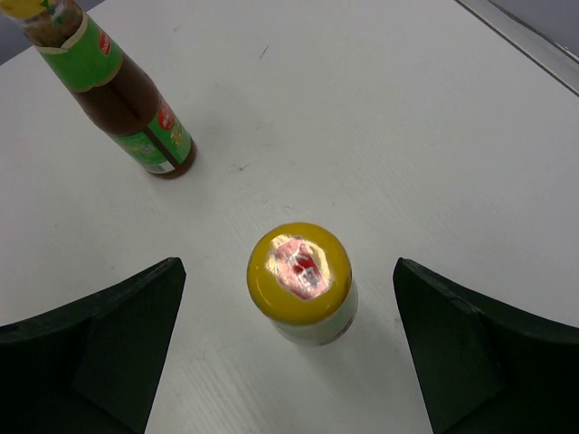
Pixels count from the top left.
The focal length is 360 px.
Which side of the fingers is the yellow cap at <298, 268> on, and how far over, in mm? Return JSON. Count right as positive.
=> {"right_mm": 4}
how far away is the yellow cap at <298, 268> from the camera in this shot
(Unit: mm) Return JSON.
=> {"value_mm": 123}
